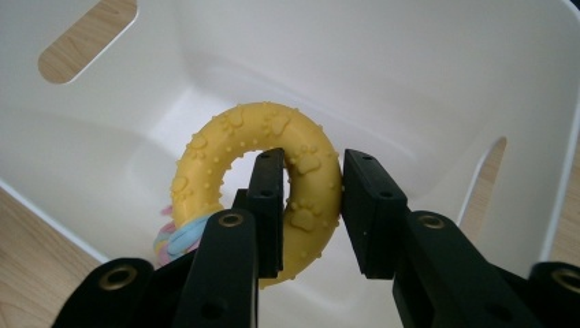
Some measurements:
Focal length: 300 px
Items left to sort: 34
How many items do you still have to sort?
34 items.
Compute the norm of the vector from the surface at 352,302 to the white bin at 423,82. (Unit: centimeters)
16 cm
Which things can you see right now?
I can see a yellow ring toy, pink and blue strands, a white bin, a wood-grain surface and my black gripper.
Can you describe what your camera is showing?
My black gripper jaws are around one side of a yellow ring toy with raised paw prints, in a white bin on a wood-grain surface.
The surface at 416,86 vs the surface at 506,60: is the first one nearer the camera?
no
